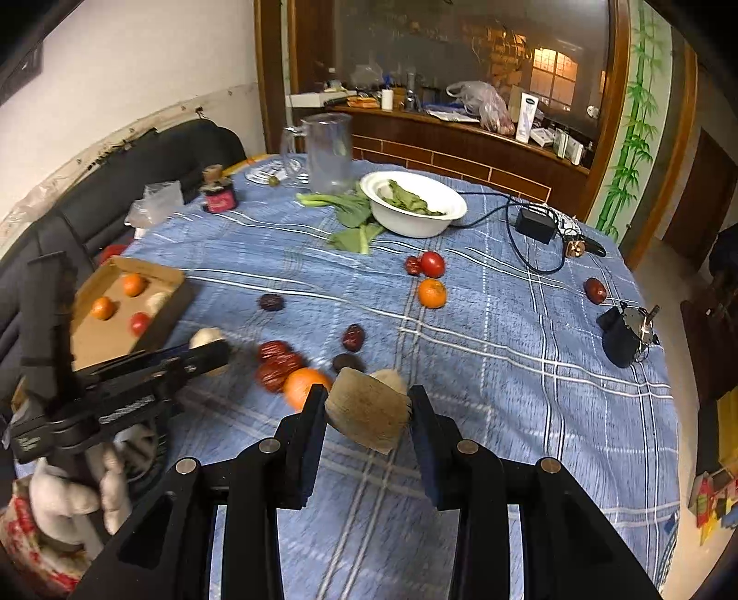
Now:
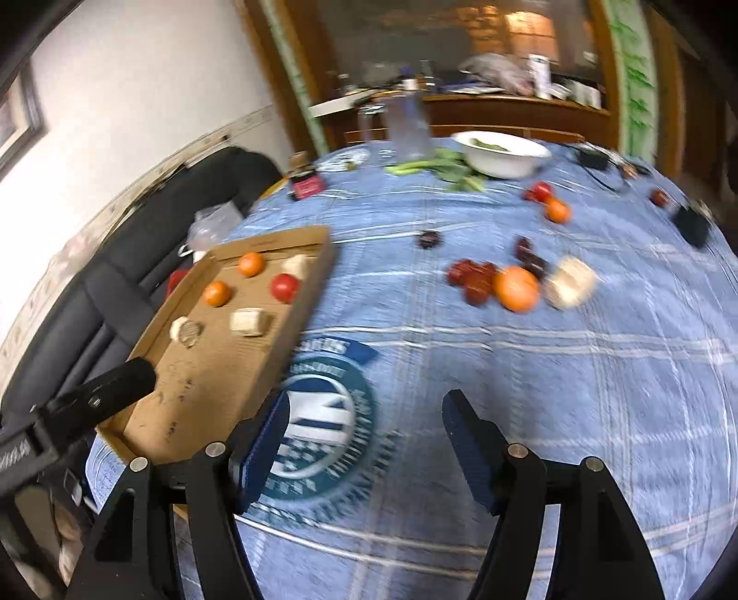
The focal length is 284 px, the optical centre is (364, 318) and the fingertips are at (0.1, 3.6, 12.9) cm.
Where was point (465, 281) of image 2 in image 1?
[265, 367]
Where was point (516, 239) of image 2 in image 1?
[350, 325]
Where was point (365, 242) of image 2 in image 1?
[224, 286]
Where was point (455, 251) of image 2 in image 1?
[287, 321]
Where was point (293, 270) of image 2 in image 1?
[151, 309]
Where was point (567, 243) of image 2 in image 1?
[410, 340]
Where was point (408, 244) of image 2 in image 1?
[255, 301]
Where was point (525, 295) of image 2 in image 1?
[300, 400]
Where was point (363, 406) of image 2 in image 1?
[163, 449]
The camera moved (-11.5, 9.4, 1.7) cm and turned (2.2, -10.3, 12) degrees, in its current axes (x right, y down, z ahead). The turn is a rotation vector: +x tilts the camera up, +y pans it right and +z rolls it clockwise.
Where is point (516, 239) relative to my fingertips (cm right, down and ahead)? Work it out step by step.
In image 1: (350, 325)
Lens distortion: too large to triangulate
Estimated depth ≈ 24.8 cm
Right of the camera ≈ 15.4 cm
Down from the camera ≈ -8.0 cm
From the fingertips = (right, down, depth) - fingertips = (15.4, -8.0, 24.8) - (0.1, 3.6, 12.9) = (15.3, -11.6, 11.9) cm
If I closed now, would that point be between the fingertips? no
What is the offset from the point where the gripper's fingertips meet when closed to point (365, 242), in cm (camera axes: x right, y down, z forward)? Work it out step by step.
In image 1: (224, 286)
Lens distortion: too large to triangulate
Estimated depth ≈ 32.7 cm
Right of the camera ≈ 0.1 cm
Down from the camera ≈ -9.1 cm
From the fingertips = (right, down, depth) - fingertips = (0.1, -9.1, 32.7) - (0.1, 3.6, 12.9) = (0.0, -12.7, 19.8) cm
If I closed now, would that point be between the fingertips? no
